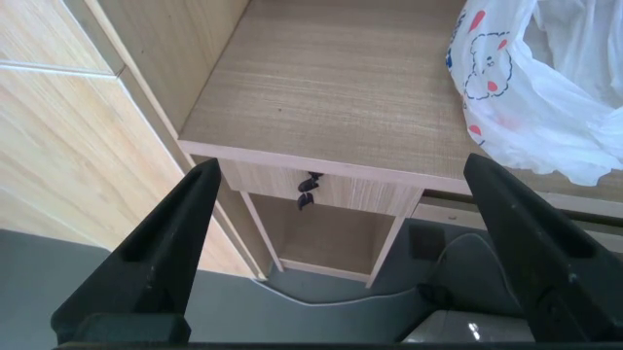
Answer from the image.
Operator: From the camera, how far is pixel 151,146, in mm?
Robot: 397 millimeters
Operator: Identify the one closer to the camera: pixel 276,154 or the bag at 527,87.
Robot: the bag at 527,87
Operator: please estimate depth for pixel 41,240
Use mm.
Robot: 1153 millimeters
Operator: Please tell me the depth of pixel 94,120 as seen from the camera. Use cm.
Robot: 36.8 centimeters
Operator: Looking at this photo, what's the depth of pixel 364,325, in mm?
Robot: 936 millimeters
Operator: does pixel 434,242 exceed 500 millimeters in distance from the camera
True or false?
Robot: true
